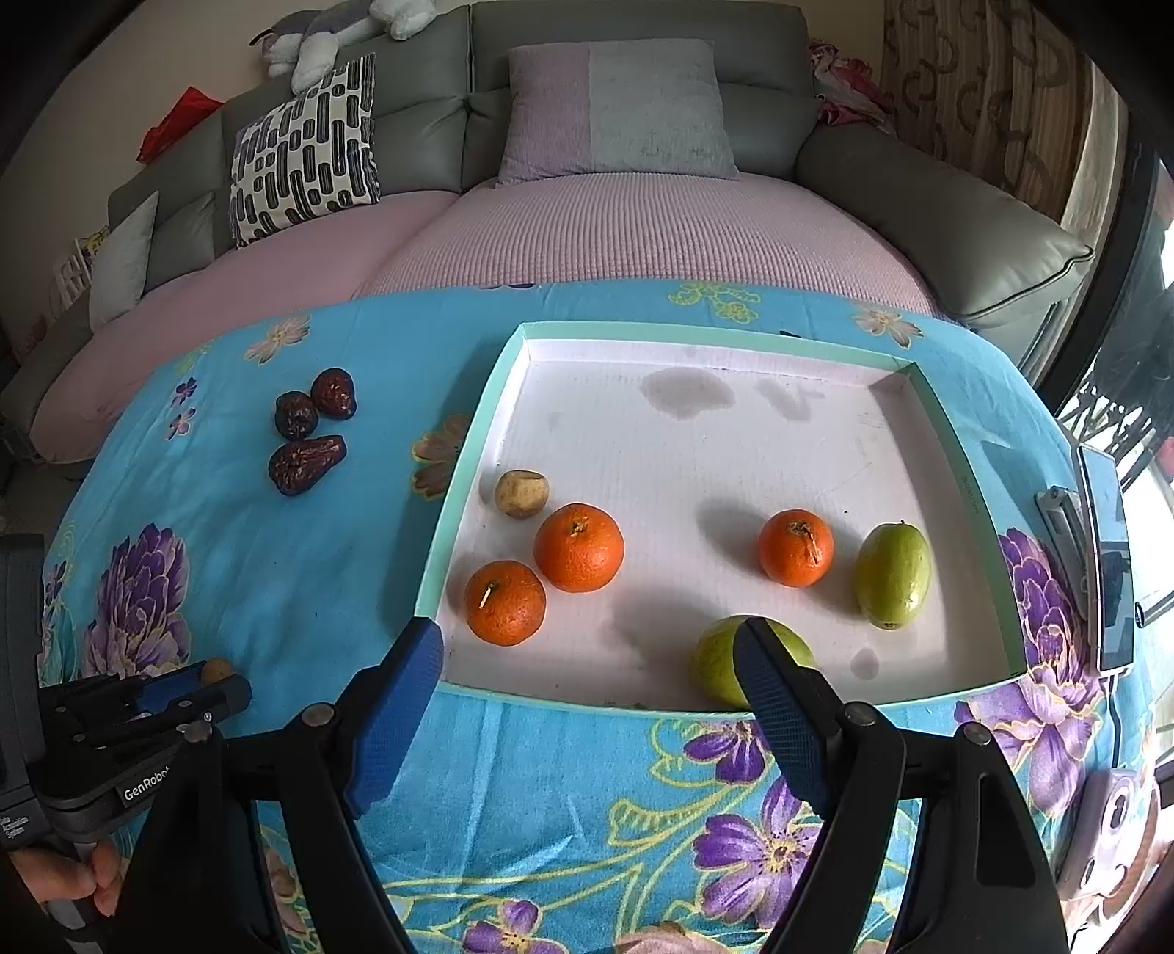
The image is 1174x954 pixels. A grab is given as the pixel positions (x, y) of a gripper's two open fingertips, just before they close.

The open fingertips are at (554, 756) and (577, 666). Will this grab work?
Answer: Yes

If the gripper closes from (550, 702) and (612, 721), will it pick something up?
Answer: No

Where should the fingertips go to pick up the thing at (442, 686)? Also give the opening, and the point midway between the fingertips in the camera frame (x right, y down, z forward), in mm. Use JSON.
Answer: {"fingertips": [[576, 743], [586, 681]], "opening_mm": 26, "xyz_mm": [-1, 82, 166]}

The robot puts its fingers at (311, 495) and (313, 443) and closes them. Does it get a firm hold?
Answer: Yes

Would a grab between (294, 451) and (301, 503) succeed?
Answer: Yes

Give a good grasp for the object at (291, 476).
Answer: [[282, 512], [321, 434]]

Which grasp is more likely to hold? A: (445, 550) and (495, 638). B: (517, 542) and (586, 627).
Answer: B

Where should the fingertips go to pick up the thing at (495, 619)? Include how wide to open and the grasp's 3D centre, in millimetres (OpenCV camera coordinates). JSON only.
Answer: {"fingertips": [[515, 544], [580, 630]], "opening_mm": 53, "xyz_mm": [-17, 36, 198]}

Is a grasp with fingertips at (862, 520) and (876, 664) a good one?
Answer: Yes

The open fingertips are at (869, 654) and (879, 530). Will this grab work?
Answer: Yes

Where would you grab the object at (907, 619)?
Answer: [[867, 514], [880, 673]]

